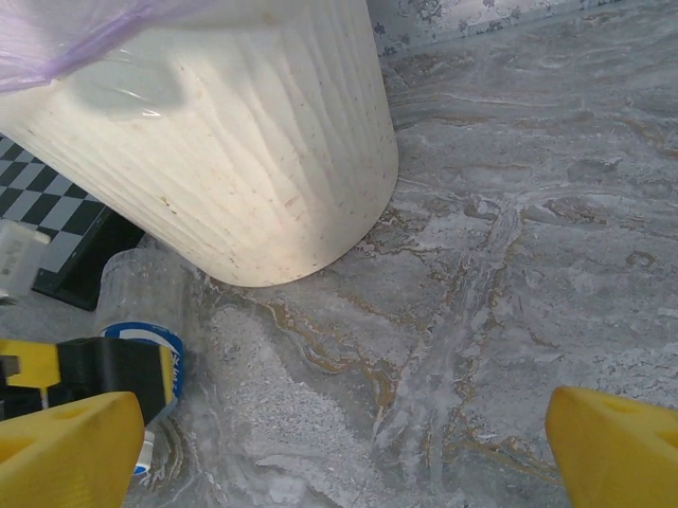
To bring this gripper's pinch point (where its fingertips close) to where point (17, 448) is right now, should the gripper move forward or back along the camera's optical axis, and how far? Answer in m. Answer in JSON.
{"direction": "back", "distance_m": 0.023}

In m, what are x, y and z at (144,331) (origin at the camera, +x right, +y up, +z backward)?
(-0.137, -0.054, -0.288)

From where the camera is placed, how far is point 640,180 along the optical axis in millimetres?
280

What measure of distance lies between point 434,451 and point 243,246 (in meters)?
0.172

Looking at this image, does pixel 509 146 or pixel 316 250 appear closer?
pixel 316 250

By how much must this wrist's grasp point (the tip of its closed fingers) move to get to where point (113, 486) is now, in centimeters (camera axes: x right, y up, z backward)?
(-4.7, -1.2, 0.9)

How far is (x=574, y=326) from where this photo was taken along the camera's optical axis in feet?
0.805

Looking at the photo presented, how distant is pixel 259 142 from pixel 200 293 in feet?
0.632

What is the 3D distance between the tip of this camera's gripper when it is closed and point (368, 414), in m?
0.179

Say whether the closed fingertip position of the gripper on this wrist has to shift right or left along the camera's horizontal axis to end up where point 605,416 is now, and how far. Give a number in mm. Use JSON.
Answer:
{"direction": "right", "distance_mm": 47}

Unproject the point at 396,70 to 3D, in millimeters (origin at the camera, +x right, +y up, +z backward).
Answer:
(59, 193, -432)

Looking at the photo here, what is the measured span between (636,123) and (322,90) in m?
0.245

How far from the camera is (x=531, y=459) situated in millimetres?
218

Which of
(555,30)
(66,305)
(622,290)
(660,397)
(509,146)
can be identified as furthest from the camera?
(66,305)

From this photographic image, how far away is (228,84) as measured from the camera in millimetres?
178

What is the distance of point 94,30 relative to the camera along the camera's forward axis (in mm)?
133

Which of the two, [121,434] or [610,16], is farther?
[610,16]

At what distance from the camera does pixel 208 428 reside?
0.290 metres

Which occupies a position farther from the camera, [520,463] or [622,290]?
[622,290]

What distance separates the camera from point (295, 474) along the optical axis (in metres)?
0.255

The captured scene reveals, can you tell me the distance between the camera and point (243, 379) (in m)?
0.301

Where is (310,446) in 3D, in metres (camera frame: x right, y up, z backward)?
(-0.019, -0.121, -0.260)

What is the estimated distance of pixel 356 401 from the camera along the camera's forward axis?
0.871 ft

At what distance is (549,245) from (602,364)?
0.083 meters

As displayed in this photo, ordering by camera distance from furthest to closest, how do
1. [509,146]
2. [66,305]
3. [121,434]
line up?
[66,305] → [509,146] → [121,434]

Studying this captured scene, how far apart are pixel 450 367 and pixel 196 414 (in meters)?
0.184

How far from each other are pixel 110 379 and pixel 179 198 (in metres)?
0.099
